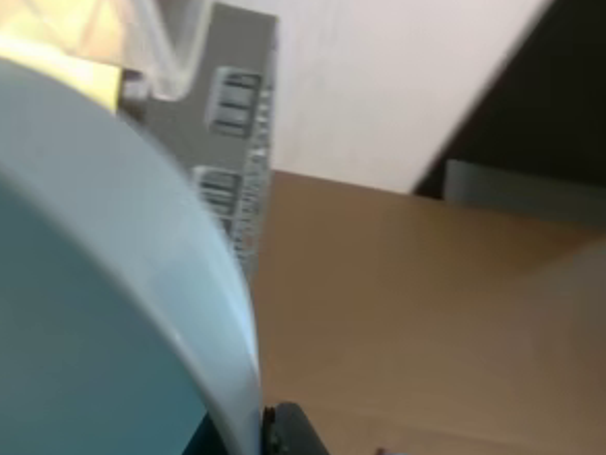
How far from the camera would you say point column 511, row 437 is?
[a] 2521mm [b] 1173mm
b
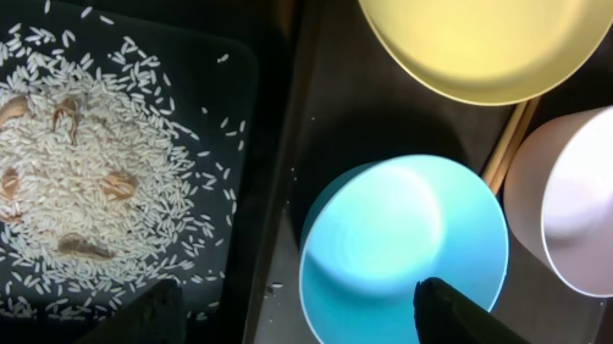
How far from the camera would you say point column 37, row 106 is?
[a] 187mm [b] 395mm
a
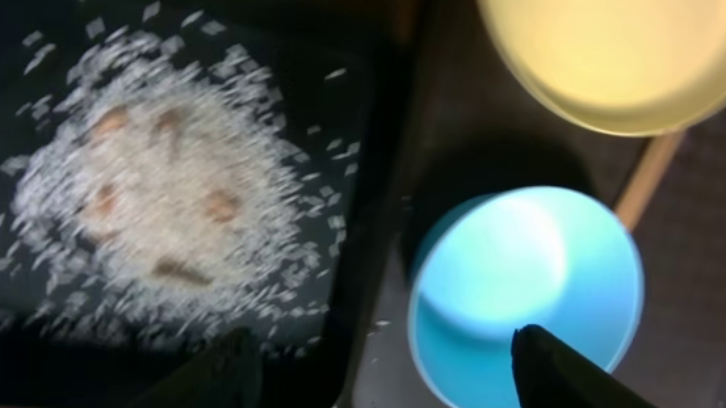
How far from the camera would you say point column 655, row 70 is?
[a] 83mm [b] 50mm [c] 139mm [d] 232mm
d
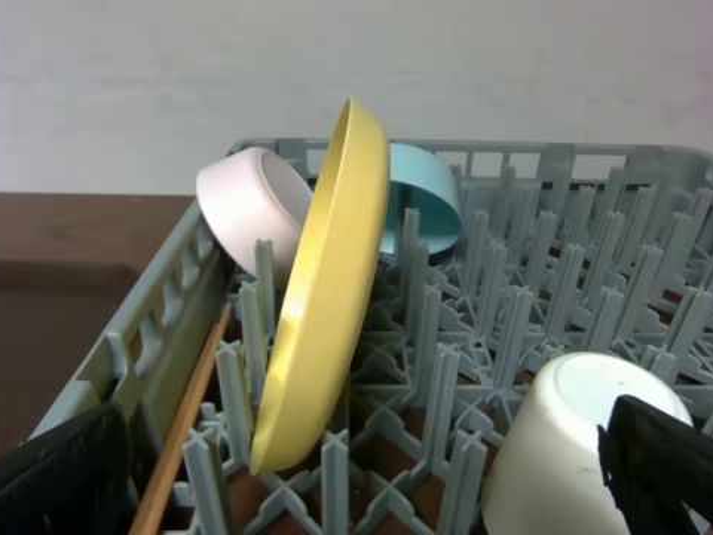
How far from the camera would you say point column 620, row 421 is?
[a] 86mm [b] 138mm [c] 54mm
a
